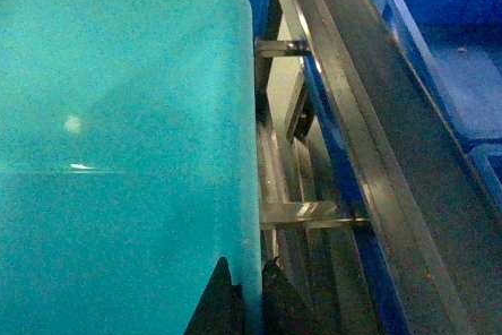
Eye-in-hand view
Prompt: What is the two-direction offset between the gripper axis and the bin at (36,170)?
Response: Left 96 mm, then down 46 mm.

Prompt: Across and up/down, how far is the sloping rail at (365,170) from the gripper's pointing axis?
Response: Right 107 mm, then down 105 mm.

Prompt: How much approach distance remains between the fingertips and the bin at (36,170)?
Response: 118 mm.

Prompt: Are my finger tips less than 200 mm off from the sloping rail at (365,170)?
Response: No.

